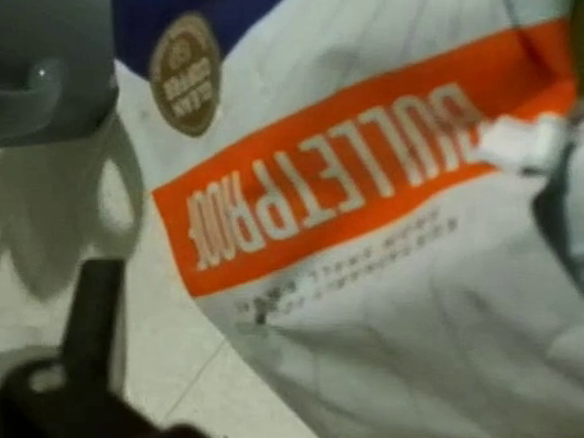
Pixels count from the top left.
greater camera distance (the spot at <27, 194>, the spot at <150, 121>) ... the spot at <27, 194>
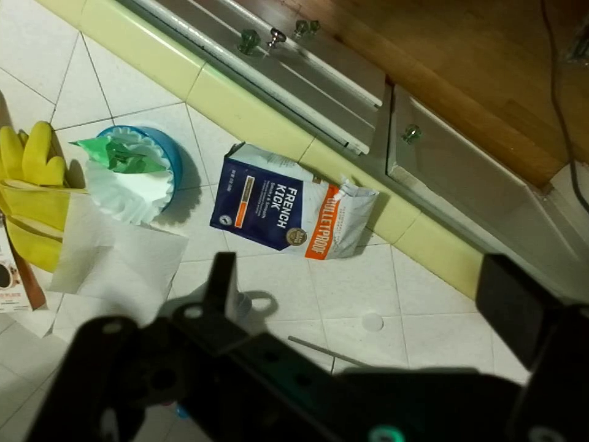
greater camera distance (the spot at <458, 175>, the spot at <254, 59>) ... the spot at <458, 175>
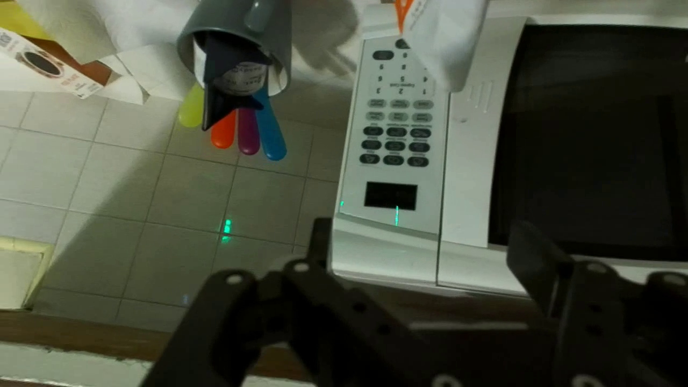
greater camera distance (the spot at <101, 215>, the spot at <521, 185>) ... the spot at <101, 215>
